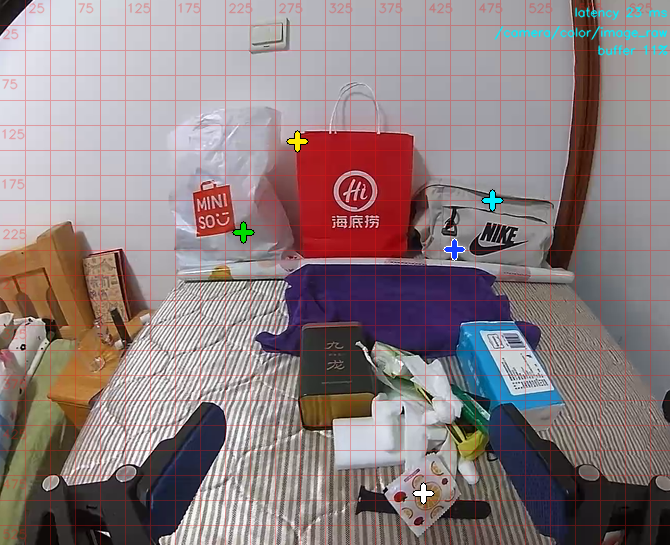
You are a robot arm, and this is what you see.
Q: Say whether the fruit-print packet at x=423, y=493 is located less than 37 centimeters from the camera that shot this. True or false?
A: True.
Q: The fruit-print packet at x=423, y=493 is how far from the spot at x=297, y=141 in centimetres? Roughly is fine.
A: 59
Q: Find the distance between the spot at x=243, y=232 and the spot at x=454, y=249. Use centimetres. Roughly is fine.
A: 43
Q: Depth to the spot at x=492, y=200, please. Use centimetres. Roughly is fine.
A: 62
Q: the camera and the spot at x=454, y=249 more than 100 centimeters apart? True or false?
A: False.
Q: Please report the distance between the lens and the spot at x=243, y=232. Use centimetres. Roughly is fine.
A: 59
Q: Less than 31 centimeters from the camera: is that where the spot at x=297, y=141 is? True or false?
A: False.
